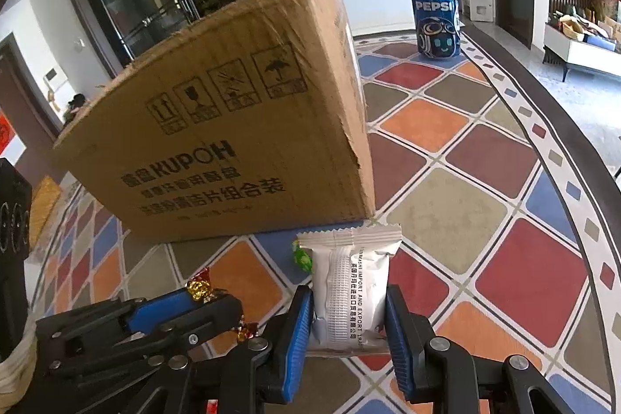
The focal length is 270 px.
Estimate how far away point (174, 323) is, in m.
0.098
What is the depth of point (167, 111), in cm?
10.4
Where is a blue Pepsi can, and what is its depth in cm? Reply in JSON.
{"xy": [435, 2], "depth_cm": 24.5}
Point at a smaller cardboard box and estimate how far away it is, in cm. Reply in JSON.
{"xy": [234, 127], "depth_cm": 11.6}
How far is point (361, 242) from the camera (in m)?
0.116
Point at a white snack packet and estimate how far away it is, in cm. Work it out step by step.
Position in the image: (349, 259)
Endpoints: (348, 228), (361, 352)
Apparent size = sqrt((361 - 348)^2 + (352 - 228)^2) = 125 px
Physical size: about 5.4 cm
Depth = focal length * physical size / apparent size = 270 * 5.4 / 125 = 11.7 cm
